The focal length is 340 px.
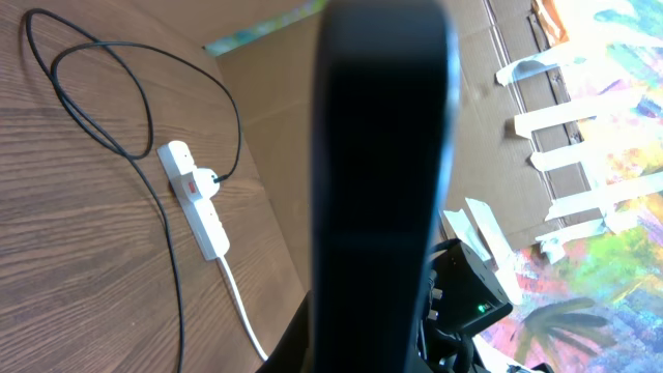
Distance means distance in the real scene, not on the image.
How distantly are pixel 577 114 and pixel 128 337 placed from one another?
3.475ft

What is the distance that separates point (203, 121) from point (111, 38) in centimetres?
24.4

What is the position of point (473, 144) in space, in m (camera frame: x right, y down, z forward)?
(0.380, -0.114, 0.900)

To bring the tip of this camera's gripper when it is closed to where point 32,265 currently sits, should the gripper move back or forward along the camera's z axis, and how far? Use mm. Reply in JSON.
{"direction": "forward", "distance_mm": 202}

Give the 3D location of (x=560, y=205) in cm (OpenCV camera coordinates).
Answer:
(61.2, 5.0, 89.2)

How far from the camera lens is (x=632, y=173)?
86.8 centimetres

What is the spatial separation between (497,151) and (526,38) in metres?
0.299

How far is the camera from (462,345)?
291mm

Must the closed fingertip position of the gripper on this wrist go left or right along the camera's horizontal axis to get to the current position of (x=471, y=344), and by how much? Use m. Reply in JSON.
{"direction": "right", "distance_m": 0.127}

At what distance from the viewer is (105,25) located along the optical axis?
521 millimetres

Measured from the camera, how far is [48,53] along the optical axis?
0.397m

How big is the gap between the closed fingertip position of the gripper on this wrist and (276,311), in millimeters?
715

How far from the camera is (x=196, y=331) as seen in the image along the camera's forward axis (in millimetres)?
474

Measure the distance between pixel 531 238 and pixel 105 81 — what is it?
101.3cm

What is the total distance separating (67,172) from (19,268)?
4.67 inches

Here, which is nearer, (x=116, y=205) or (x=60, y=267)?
(x=60, y=267)

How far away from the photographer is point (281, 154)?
0.979m

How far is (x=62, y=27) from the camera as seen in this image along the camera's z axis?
434mm

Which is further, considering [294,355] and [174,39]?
[174,39]

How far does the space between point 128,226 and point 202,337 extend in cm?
19.0

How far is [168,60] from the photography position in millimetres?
686

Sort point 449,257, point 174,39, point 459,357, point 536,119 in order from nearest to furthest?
point 449,257 < point 459,357 < point 174,39 < point 536,119

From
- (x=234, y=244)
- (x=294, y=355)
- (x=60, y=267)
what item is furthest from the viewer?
(x=234, y=244)

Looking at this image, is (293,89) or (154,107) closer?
(154,107)

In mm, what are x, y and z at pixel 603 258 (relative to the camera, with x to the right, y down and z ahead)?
(730, 192, 895)

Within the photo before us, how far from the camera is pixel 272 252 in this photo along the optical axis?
33.93 inches

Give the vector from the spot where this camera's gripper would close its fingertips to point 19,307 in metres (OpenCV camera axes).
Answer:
(-0.258, 0.066, 0.181)
